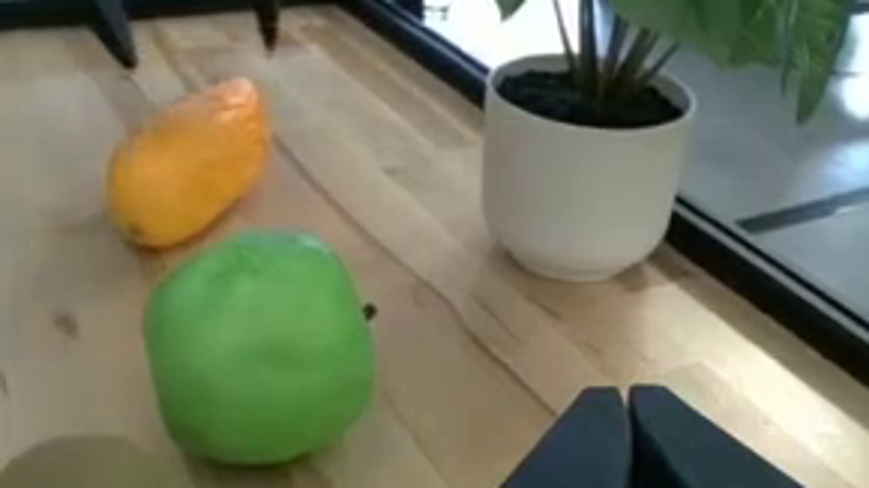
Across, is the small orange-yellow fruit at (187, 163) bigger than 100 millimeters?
no
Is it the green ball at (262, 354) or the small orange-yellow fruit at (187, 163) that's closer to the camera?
the green ball
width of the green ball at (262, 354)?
~67 millimeters
